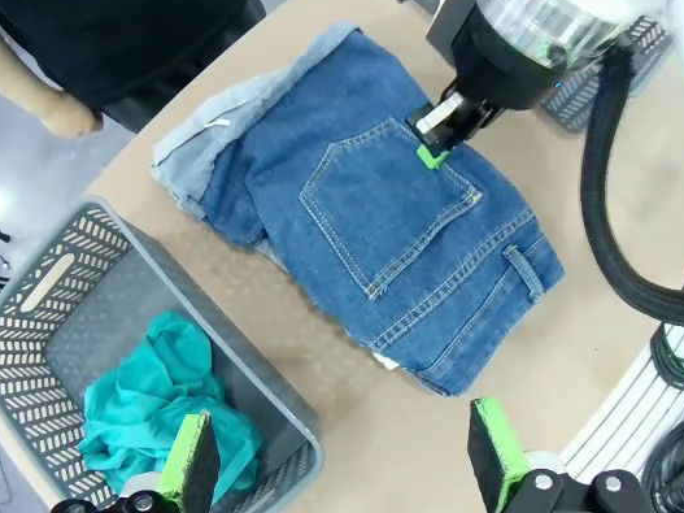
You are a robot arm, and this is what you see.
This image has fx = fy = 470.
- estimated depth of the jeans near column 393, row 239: 40.6 centimetres.
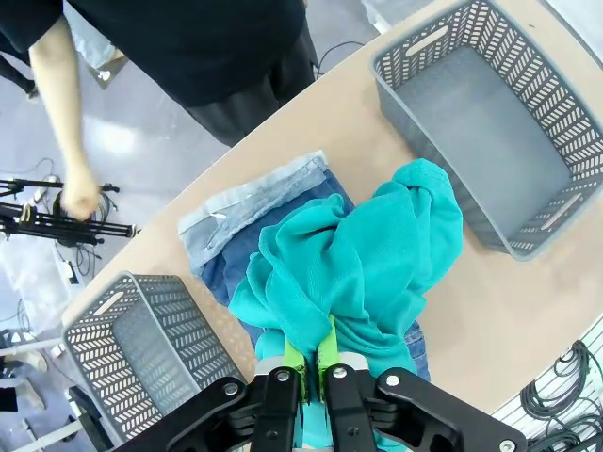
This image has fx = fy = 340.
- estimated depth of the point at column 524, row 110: 43.3 centimetres.
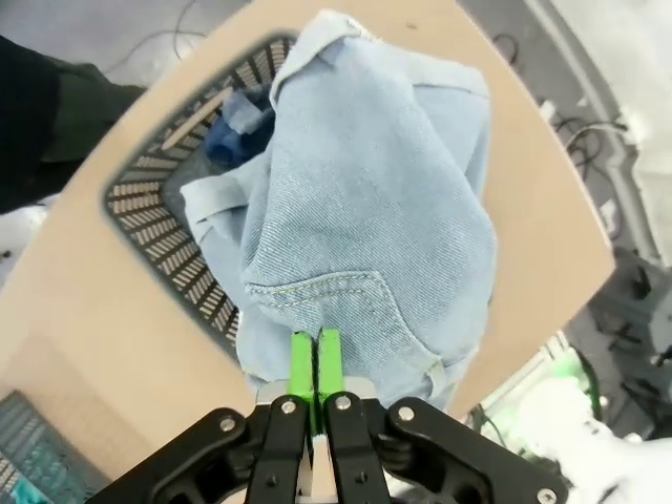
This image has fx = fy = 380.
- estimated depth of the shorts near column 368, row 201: 14.1 centimetres.
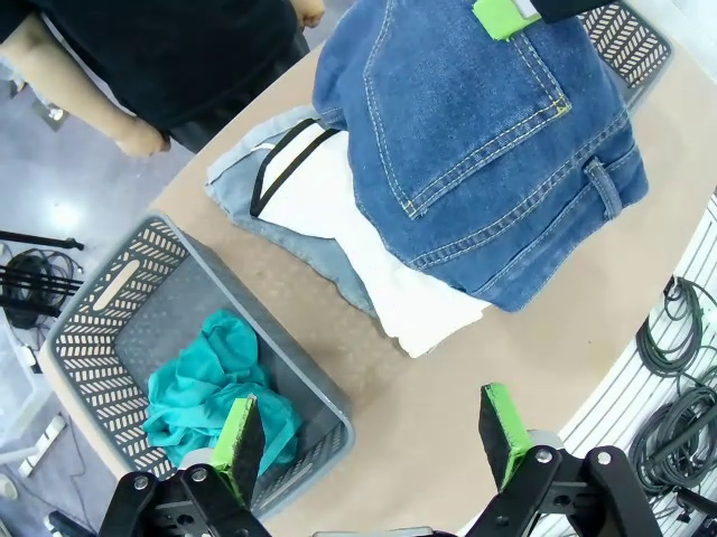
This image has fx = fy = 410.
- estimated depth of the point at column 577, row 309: 45.7 centimetres.
